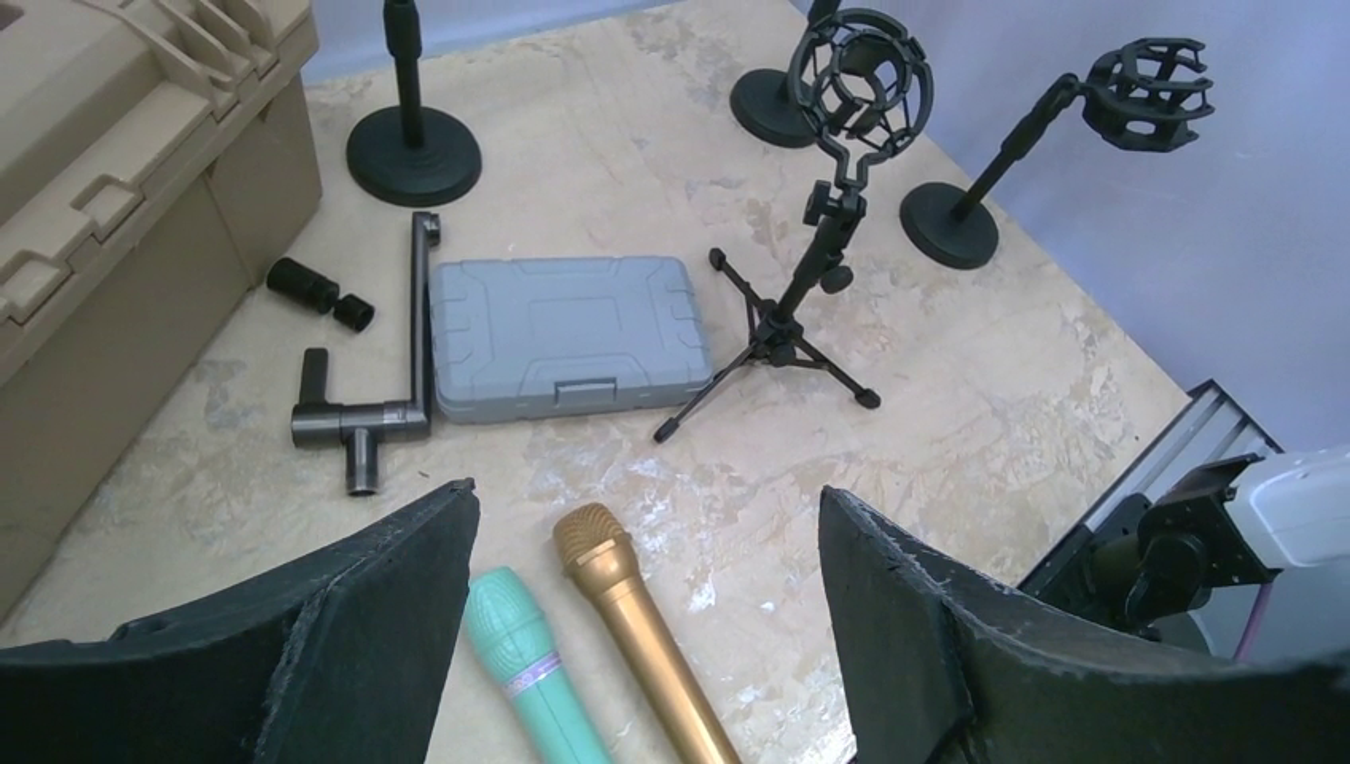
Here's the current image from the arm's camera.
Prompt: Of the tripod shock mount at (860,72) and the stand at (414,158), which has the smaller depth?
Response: the tripod shock mount

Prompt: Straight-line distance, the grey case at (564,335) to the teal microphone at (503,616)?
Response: about 19.6 centimetres

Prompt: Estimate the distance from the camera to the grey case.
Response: about 49.0 centimetres

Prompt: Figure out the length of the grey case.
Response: about 19.4 centimetres

